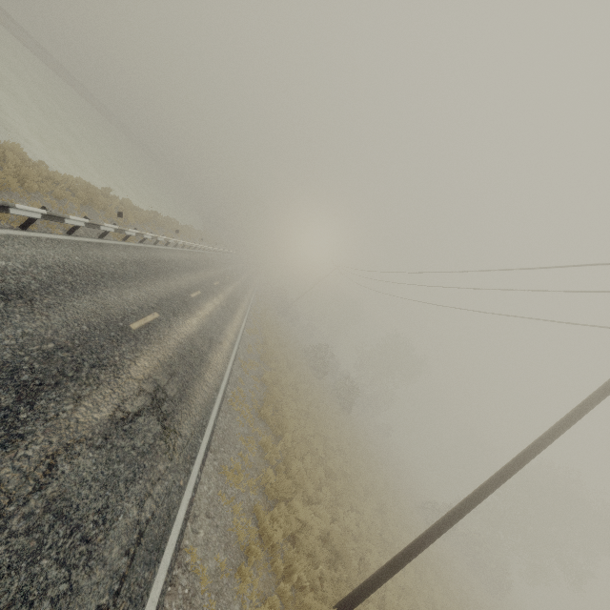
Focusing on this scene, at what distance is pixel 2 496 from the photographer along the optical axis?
3748 mm

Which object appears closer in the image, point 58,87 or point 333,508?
point 333,508

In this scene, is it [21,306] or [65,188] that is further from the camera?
[65,188]

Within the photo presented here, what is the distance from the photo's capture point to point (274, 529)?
8148 mm

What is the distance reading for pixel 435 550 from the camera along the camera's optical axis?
71.6 feet

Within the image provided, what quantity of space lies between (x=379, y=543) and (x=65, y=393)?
520 inches

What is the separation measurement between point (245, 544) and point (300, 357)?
27722mm

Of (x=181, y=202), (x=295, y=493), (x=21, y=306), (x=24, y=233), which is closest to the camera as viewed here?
(x=21, y=306)

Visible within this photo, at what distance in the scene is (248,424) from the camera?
1158cm

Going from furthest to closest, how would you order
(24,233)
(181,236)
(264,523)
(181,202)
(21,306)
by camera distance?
1. (181,202)
2. (181,236)
3. (24,233)
4. (264,523)
5. (21,306)

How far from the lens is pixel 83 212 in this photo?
41.6ft

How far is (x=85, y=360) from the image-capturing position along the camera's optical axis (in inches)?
256

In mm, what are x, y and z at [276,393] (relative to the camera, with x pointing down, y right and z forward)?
(4715, -1504, 16312)

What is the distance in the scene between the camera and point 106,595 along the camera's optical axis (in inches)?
156

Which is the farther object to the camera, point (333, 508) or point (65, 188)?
point (65, 188)

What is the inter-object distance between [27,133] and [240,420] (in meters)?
18.4

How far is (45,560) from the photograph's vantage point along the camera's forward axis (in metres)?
3.67
